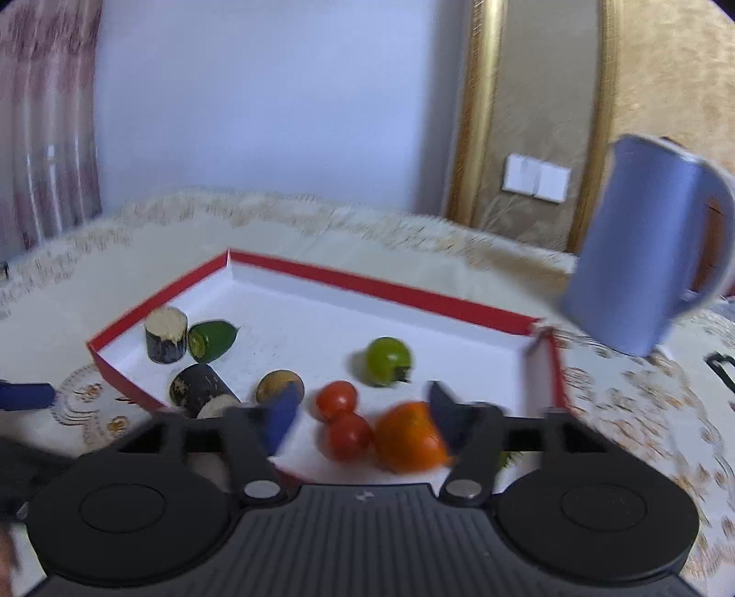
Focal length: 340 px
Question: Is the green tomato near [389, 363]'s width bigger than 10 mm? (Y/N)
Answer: Y

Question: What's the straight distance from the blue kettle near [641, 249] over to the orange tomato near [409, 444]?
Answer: 300 mm

